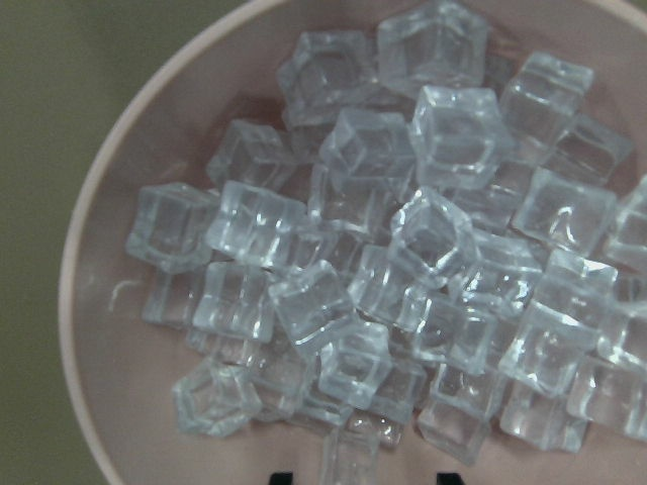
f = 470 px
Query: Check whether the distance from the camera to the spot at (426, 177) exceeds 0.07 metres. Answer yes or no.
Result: yes
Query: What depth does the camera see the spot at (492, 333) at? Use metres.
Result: 0.164 metres
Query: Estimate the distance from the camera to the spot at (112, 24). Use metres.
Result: 0.205 metres
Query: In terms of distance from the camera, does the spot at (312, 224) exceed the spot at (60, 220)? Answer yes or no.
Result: no
